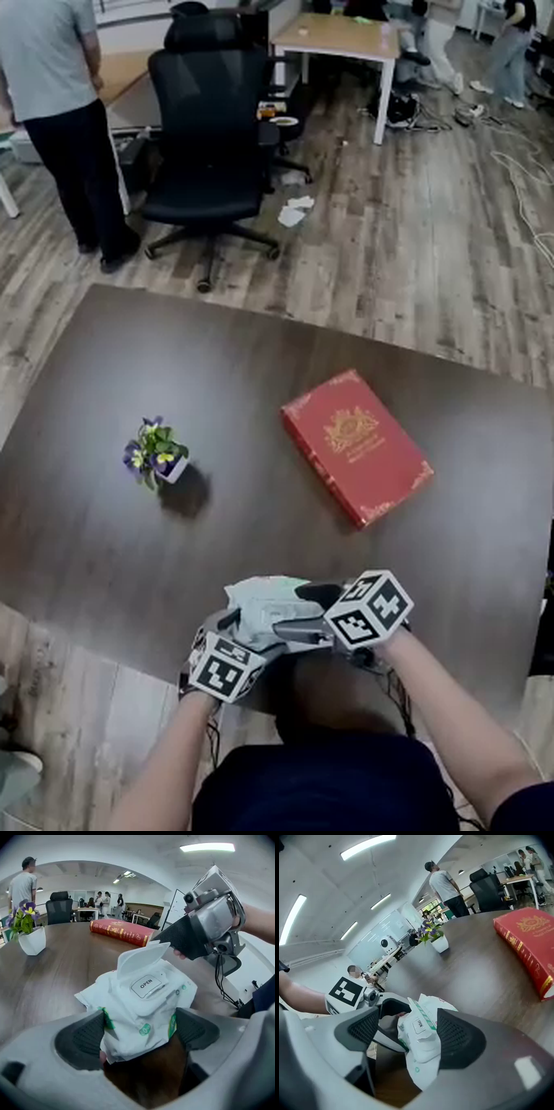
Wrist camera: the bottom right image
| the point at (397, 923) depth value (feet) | 15 |
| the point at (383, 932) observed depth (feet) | 15 |
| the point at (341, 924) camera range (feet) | 10 |
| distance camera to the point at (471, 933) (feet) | 1 |
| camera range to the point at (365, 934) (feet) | 14 |
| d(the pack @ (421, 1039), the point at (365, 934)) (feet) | 19 |
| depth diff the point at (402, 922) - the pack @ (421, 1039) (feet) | 15 |
